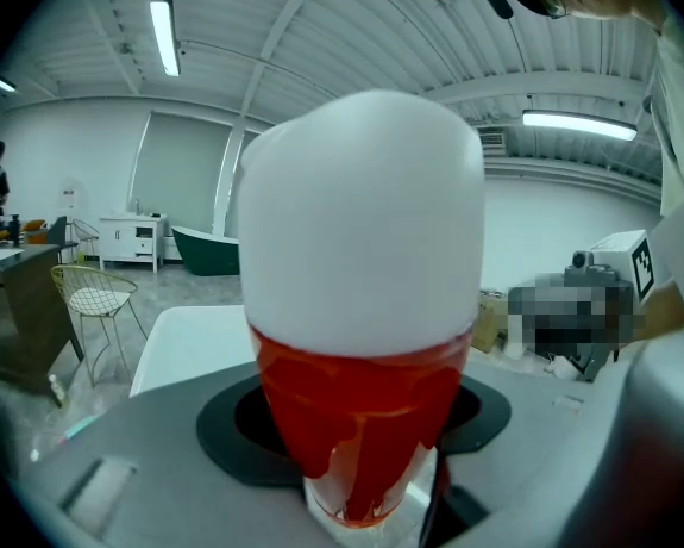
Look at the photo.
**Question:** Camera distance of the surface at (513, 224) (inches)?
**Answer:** 79.7 inches, roughly.

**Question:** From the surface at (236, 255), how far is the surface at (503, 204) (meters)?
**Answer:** Approximately 4.259 meters.

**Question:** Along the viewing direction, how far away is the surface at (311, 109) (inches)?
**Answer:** Approximately 86.1 inches.

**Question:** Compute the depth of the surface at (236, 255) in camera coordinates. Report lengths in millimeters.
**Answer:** Somewhere near 2538 millimeters.

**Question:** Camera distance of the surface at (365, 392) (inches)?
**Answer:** Its depth is about 3.7 inches.

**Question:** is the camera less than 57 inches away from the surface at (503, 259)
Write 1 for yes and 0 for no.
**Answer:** 0

